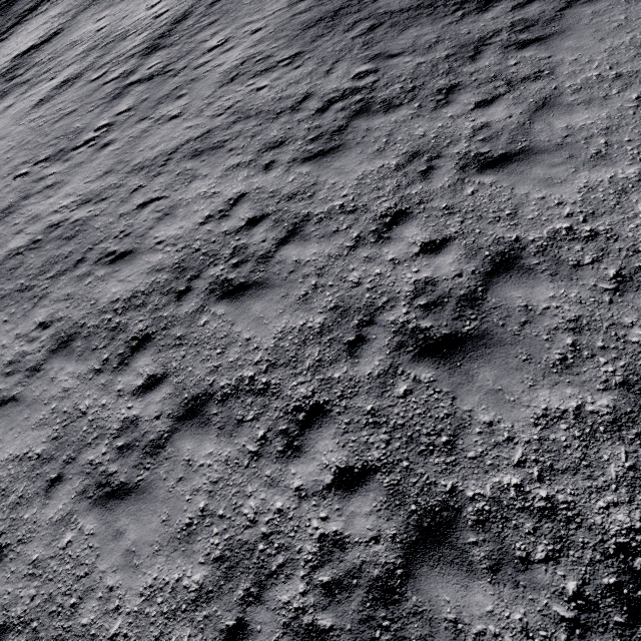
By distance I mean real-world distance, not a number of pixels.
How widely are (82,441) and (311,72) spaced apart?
457 inches

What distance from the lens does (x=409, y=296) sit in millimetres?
5473

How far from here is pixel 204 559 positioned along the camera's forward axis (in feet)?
14.7

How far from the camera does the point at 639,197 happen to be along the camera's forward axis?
16.8ft

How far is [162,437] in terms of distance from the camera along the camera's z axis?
555 cm

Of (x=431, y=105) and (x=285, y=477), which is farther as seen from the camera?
(x=431, y=105)

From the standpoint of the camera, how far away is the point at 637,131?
18.7ft

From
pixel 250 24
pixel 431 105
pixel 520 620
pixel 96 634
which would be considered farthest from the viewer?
pixel 250 24

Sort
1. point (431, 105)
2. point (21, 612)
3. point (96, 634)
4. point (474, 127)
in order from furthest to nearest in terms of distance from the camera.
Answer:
point (431, 105), point (474, 127), point (21, 612), point (96, 634)

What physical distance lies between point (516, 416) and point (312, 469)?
113 inches

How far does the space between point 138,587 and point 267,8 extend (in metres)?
19.8

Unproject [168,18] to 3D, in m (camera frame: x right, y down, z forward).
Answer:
(-8.74, -17.40, 18.47)

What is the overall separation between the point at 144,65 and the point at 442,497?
21.4 metres

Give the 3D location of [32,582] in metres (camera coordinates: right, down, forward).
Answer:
(-4.44, 4.04, 4.95)

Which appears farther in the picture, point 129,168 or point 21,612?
point 129,168

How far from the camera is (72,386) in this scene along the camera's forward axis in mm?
6656

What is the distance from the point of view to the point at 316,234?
6.77 m

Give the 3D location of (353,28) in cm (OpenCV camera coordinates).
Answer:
(108, -973, 1068)

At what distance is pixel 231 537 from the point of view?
14.8 ft

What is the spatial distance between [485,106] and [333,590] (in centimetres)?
935

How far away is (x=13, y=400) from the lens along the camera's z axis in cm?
689

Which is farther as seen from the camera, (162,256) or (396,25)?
(396,25)

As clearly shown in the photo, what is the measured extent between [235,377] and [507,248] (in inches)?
203
